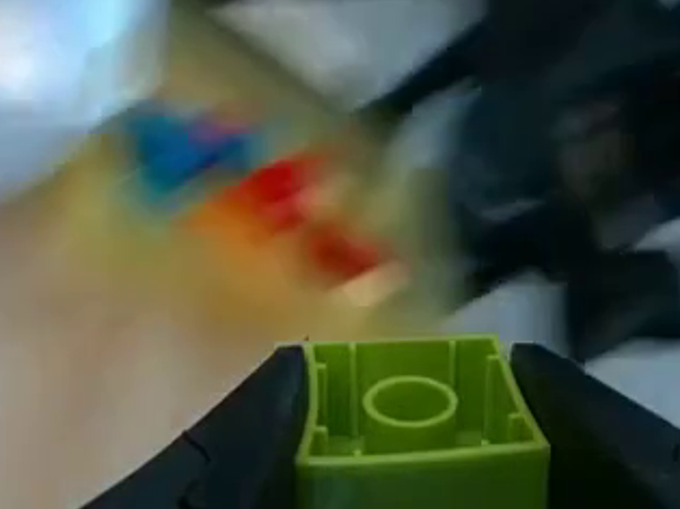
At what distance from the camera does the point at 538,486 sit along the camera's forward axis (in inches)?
3.37

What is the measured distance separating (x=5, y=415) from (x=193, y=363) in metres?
0.099

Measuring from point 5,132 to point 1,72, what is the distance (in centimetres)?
2.7

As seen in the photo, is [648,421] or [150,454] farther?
[150,454]

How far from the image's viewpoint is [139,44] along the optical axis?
13.74 inches

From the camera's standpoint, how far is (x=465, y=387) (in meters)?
0.099

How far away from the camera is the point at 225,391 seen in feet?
1.194

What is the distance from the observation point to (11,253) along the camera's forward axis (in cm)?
31.7

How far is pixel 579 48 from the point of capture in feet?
0.725

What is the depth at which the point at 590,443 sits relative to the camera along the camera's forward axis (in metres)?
0.074

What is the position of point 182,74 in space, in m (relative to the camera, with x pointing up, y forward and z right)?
(0.122, 0.475, -0.107)

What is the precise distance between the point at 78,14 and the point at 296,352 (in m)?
0.347

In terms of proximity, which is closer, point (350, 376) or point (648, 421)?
point (648, 421)

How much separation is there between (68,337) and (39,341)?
0.013 m

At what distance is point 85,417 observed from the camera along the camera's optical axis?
30.2 centimetres

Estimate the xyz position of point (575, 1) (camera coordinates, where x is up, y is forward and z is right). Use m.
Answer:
(0.084, 0.229, 0.078)

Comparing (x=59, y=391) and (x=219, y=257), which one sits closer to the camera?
(x=59, y=391)
